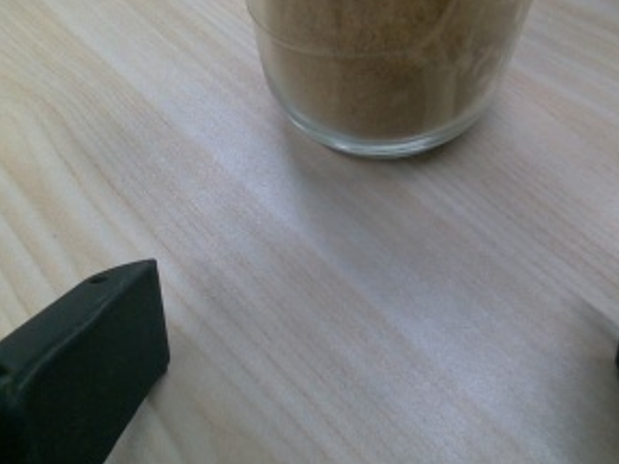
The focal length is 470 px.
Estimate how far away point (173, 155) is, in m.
0.092
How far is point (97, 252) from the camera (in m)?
0.082
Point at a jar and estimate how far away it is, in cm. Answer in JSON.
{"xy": [390, 69], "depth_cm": 6.5}
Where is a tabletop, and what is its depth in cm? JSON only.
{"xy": [26, 129], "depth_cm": 9.4}
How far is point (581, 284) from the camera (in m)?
0.080
